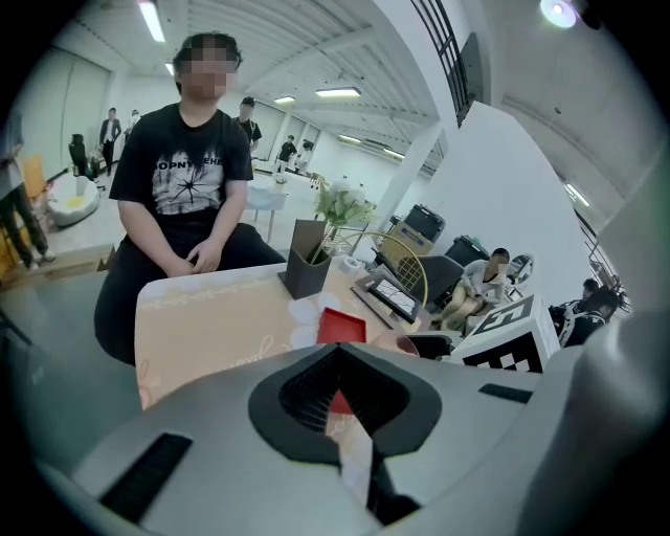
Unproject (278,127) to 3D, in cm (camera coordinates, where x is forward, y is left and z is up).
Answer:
(379.4, 178.9, 436.3)

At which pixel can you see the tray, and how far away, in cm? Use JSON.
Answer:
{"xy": [340, 326], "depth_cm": 32.2}

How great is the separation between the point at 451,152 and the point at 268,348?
372.9cm

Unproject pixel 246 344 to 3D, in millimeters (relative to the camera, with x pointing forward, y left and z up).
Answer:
(217, 144, -125)

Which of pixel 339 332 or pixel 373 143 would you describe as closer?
pixel 339 332

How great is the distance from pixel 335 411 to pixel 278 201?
1.88 m

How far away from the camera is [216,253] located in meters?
0.44

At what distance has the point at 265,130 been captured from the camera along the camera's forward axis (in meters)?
3.62

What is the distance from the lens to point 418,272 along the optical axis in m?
0.78

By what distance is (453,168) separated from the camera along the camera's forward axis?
7.141ft

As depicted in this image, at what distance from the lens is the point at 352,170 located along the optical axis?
504.0 centimetres

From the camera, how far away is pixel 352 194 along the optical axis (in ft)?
1.12

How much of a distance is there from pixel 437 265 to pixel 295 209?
3.04 m

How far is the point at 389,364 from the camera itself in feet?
0.24

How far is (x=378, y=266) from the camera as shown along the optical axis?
74.4 cm

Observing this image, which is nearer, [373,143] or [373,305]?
[373,305]

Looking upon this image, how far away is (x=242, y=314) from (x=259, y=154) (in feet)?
18.59

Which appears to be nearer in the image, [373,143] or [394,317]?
[394,317]
